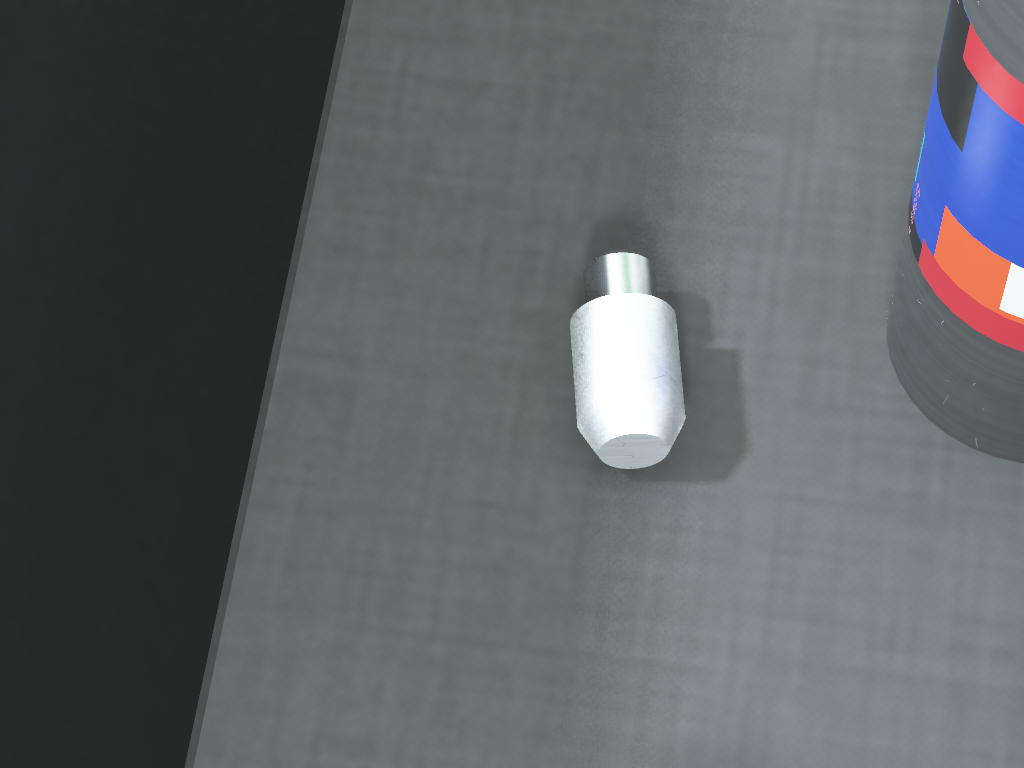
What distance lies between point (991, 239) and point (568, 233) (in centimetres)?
11.3

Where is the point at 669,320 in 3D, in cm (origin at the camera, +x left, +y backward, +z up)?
(-3.1, -60.5, 1.3)

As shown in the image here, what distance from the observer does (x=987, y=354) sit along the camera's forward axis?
0.58 meters

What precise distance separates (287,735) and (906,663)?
0.12m

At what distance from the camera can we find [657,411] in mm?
592

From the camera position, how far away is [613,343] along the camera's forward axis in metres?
0.60

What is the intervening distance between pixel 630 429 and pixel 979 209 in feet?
0.28

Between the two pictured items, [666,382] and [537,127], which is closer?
[666,382]

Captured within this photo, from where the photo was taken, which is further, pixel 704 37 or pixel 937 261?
pixel 704 37

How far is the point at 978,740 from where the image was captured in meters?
0.58

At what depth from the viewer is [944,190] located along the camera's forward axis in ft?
1.83

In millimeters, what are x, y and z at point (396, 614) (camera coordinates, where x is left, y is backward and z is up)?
(22, -590, -45)

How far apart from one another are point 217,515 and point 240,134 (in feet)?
0.40

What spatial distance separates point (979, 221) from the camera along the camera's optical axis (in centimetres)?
55.1

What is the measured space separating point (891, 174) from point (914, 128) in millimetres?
13

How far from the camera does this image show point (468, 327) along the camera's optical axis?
0.62 meters

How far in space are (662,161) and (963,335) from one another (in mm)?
92

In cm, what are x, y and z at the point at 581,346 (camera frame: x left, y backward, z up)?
(-1.4, -60.2, 0.7)

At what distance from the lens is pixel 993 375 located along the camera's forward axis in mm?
585

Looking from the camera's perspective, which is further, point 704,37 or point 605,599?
point 704,37

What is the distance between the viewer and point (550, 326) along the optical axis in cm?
62.4
